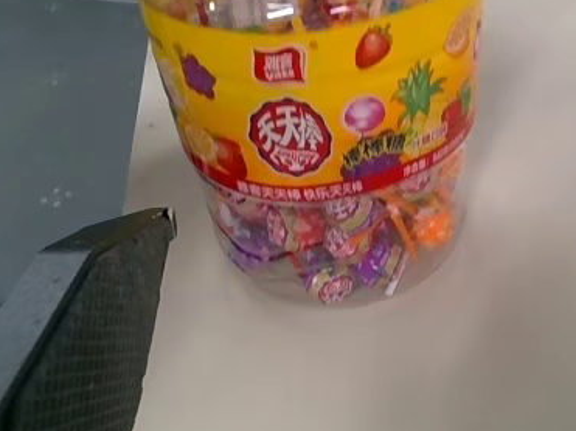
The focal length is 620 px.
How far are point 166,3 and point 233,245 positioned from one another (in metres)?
0.112

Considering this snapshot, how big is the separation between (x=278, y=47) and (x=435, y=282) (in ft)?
0.488

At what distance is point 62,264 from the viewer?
2.99 inches

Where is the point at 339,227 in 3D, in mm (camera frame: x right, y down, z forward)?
(20, 4, 239)

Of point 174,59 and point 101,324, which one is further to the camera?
point 174,59

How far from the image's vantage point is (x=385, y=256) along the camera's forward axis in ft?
0.846

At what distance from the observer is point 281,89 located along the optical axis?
192 millimetres

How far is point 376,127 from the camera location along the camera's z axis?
0.667 feet

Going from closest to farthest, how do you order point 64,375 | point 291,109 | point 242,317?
point 64,375, point 291,109, point 242,317

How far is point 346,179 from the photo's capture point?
21.6 cm

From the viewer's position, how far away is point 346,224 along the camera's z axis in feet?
0.781

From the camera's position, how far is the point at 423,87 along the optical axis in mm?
201

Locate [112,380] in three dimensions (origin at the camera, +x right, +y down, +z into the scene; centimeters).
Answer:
(-2.1, 2.0, 7.9)

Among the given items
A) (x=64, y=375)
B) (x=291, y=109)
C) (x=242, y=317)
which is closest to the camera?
(x=64, y=375)

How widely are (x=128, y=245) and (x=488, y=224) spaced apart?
9.62 inches

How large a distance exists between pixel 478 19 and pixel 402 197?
0.072 metres

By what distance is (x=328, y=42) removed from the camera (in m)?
0.179

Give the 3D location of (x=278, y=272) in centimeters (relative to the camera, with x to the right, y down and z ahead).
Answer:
(-0.3, 2.4, 26.6)

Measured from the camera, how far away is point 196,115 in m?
0.220

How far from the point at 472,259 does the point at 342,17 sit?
0.509ft

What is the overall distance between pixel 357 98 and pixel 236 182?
0.059 meters

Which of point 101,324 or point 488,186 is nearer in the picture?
point 101,324

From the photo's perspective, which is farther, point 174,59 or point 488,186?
point 488,186
